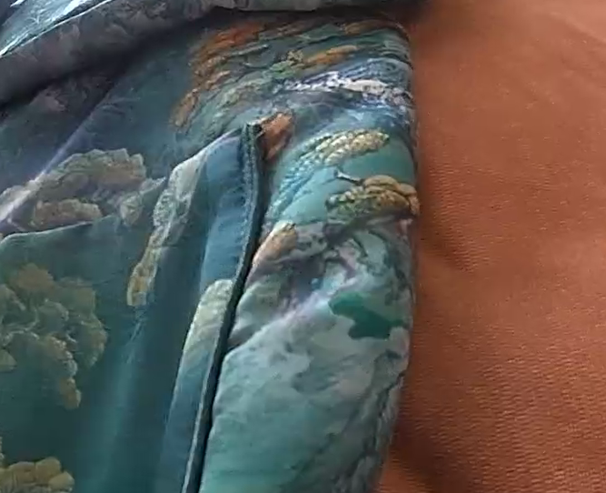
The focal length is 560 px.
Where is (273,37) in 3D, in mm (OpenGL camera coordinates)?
(-7, 68, -172)

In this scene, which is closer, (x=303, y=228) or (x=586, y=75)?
(x=303, y=228)

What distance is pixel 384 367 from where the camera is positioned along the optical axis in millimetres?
88

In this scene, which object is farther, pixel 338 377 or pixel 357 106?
pixel 357 106

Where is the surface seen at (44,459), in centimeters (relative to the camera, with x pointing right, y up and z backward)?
(-5.8, -4.6, -10.9)

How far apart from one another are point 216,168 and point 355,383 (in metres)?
0.066

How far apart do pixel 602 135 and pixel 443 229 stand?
2.45 inches

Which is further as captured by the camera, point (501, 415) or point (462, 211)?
point (462, 211)

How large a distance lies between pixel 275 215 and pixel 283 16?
0.329ft

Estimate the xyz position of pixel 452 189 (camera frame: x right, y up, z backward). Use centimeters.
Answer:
(4.1, 1.7, -15.0)

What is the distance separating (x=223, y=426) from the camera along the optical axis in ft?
0.272

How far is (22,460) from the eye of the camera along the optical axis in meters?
0.109

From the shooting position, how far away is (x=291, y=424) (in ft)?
0.266

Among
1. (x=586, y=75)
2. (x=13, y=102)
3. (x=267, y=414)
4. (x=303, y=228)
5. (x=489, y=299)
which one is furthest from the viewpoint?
(x=13, y=102)

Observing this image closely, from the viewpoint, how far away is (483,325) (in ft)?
0.409

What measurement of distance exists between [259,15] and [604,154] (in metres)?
0.117

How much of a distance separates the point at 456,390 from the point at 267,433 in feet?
0.175

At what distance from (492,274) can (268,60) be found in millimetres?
89

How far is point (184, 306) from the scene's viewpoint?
0.384 ft

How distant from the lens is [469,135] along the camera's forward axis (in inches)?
6.32

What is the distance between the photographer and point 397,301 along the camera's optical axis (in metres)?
0.096

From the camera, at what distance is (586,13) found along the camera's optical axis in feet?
0.604

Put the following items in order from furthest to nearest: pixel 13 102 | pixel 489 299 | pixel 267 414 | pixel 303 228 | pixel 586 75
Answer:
pixel 13 102 → pixel 586 75 → pixel 489 299 → pixel 303 228 → pixel 267 414
